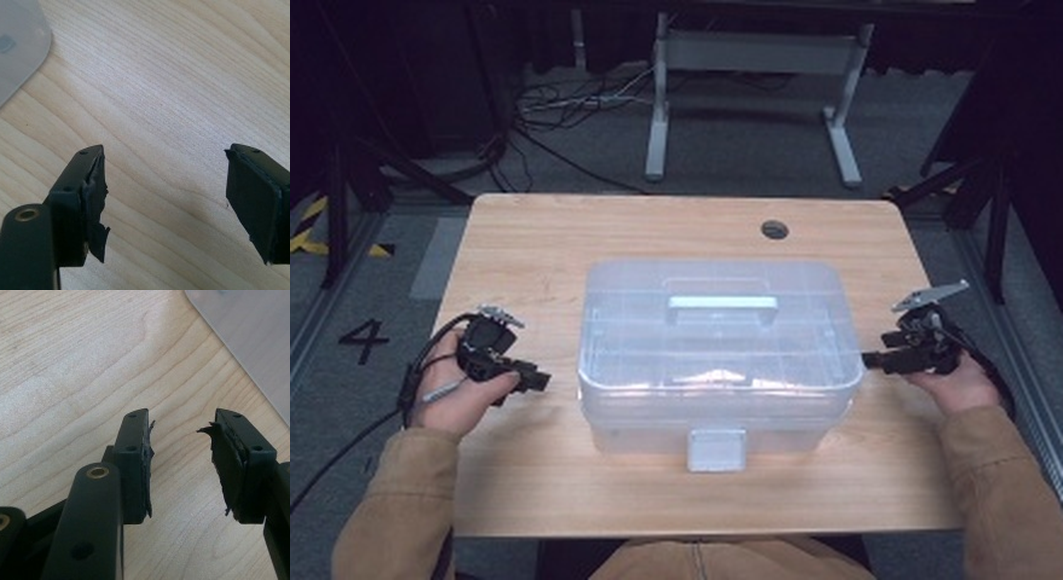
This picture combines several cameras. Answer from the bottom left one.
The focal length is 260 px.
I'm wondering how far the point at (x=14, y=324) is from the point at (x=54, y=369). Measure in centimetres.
I get 3.2 cm.
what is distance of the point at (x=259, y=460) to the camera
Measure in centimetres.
It's about 7.5 cm away.
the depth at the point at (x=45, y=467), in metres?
The camera is 0.132 m from the point at (x=45, y=467).
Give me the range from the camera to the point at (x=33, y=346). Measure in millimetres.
Approximately 141 mm.
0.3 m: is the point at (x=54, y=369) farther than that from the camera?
No
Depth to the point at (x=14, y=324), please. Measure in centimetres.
Roughly 14.2 cm from the viewpoint.
